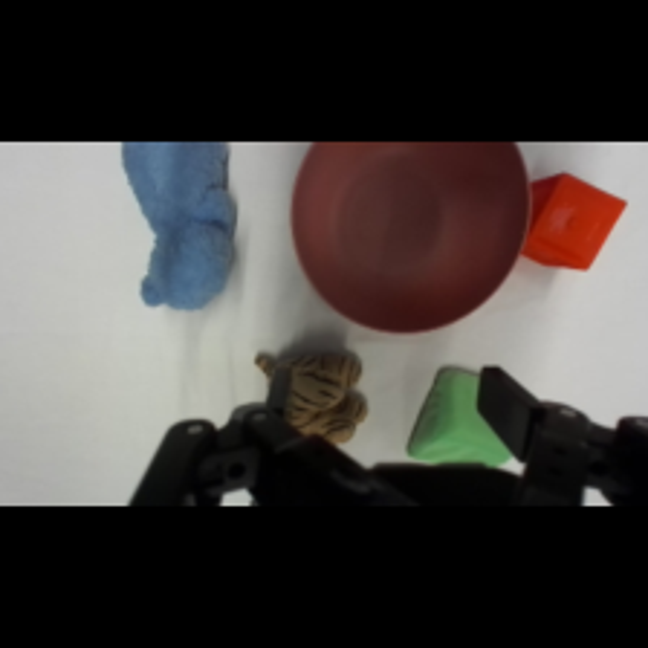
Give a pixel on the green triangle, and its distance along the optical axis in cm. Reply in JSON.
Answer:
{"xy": [452, 418], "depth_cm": 31.0}

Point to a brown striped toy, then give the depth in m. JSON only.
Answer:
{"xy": [313, 389], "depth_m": 0.276}

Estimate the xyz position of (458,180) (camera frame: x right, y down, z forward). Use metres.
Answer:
(0.113, -0.126, 0.298)

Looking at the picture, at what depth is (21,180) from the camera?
0.313 meters

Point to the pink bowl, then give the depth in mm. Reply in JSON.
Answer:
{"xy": [412, 232], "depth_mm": 315}

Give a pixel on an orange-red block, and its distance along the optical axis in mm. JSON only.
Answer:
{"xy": [571, 221], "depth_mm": 265}

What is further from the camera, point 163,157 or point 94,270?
point 94,270

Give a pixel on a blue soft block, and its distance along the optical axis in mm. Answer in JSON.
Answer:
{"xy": [183, 232], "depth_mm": 266}

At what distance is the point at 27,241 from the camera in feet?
1.066

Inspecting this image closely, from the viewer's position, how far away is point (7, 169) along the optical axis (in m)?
0.311

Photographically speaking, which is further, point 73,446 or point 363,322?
point 73,446

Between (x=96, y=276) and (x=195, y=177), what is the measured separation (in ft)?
0.487

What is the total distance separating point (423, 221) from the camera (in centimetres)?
31.3

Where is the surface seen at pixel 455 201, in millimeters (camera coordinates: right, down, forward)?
(114, -111, 305)

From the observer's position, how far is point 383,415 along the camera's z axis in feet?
1.164

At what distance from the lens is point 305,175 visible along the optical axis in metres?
0.263

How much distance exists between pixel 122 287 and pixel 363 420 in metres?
0.263

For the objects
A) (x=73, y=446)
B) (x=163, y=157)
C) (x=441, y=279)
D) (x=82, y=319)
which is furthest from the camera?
(x=73, y=446)

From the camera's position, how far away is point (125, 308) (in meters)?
0.337

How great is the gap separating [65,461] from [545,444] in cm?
45.2

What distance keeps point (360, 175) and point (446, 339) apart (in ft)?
0.566

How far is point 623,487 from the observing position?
0.102m
